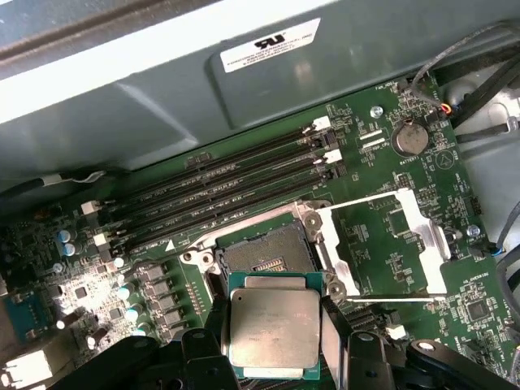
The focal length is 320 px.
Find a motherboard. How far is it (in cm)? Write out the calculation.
Location: (345, 178)
Endpoints: (21, 216), (484, 228)
Size in the image = √((484 − 21)² + (228 − 216)²) = 463 px
True size ≈ 30.8 cm
Depth = focal length × true size ÷ size in the image = 320 × 30.8 ÷ 463 = 21.3 cm
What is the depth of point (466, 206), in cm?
21.1
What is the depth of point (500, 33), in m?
0.191
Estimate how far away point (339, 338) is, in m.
0.114
